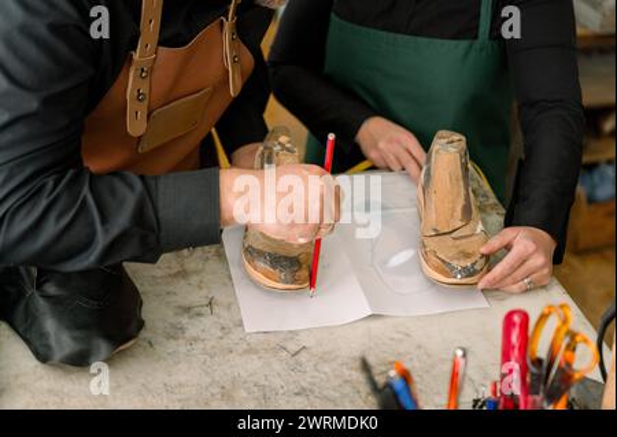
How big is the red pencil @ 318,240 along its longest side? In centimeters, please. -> 17
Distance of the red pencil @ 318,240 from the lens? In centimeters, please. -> 133
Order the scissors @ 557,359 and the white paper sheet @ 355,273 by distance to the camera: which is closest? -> scissors
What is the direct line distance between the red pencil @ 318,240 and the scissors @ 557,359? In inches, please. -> 13
